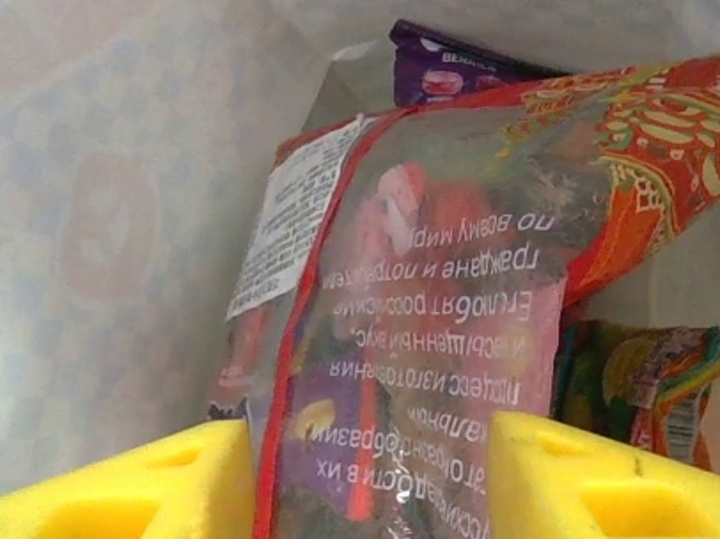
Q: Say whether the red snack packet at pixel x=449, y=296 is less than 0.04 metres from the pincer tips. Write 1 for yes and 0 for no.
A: 0
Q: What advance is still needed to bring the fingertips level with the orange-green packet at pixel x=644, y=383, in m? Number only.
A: 0.113
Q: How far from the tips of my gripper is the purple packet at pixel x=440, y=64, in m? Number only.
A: 0.224
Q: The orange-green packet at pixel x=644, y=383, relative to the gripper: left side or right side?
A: right
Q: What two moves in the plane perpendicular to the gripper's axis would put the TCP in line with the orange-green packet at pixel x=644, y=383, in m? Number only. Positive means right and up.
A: [0.095, -0.087]
